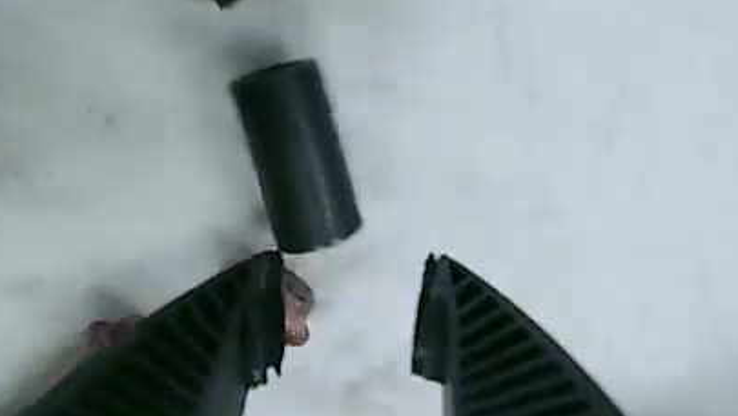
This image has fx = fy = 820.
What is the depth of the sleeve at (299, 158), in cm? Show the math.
Physical span ≈ 3.5 cm
Endpoints: (273, 66), (324, 247)
Apparent span = √((324 − 273)² + (247 − 66)²) = 188 px
Distance from the camera = focal length × physical span / apparent span = 820 × 3.5 / 188 = 15.3 cm
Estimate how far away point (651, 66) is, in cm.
18.2
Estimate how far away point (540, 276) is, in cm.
18.6
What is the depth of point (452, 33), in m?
0.171
